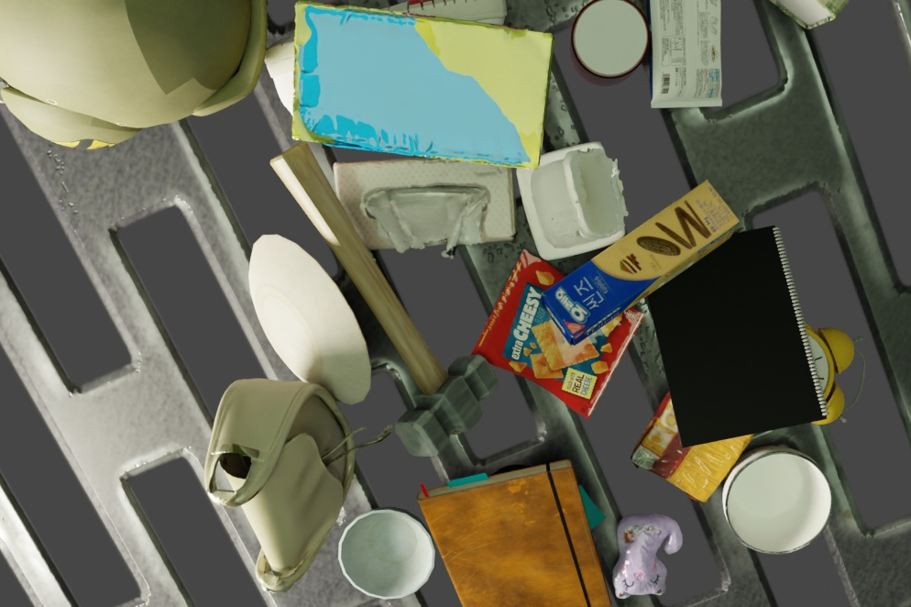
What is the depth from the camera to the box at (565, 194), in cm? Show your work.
Opposite edges: (560, 149), (585, 253)
Actual span parallel to the image plane: about 10.5 cm
Apparent span = sqrt((585 - 560)^2 + (253 - 149)^2) = 107 px
Focal length: about 840 px
Depth = focal length * actual span / apparent span = 840 * 10.5 / 107 = 82.4 cm
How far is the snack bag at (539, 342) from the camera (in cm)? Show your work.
Opposite edges: (496, 301), (617, 365)
Actual span parallel to the image plane: about 14.6 cm
Apparent span = sqrt((617 - 496)^2 + (365 - 301)^2) = 137 px
Depth = focal length * actual span / apparent span = 840 * 14.6 / 137 = 89.5 cm
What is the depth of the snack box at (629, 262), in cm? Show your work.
Opposite edges: (554, 322), (726, 203)
Actual span parallel to the image plane: about 21.0 cm
Apparent span = sqrt((726 - 554)^2 + (322 - 203)^2) = 209 px
Depth = focal length * actual span / apparent span = 840 * 21.0 / 209 = 84.4 cm
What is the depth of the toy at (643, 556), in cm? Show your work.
Opposite edges: (647, 514), (647, 595)
Actual span parallel to the image plane: about 9.1 cm
Apparent span = 595 - 514 = 81 px
Depth = focal length * actual span / apparent span = 840 * 9.1 / 81 = 94.4 cm
